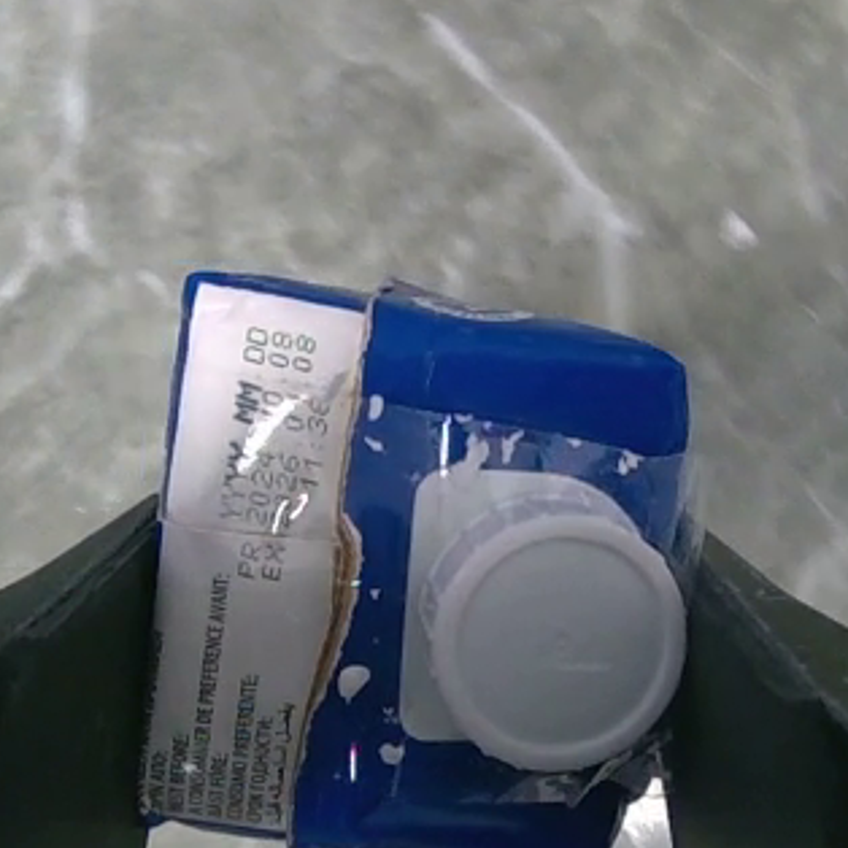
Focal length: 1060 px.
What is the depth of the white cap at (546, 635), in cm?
11.1
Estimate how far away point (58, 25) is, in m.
0.366
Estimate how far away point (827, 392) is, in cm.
35.0
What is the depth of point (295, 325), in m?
0.124
